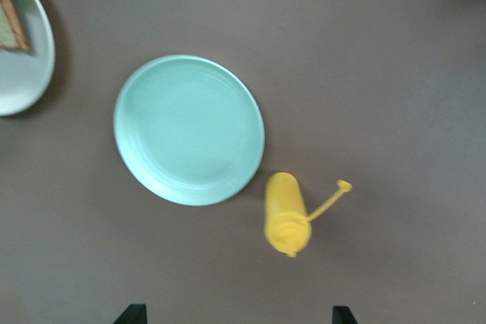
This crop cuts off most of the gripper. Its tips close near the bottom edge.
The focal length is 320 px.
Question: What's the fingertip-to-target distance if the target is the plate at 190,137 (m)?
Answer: 0.326m

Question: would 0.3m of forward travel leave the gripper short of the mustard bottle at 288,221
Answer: no

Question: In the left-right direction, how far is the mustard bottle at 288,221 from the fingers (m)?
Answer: right by 0.038m

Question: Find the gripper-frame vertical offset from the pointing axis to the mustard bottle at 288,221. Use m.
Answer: up by 0.015m

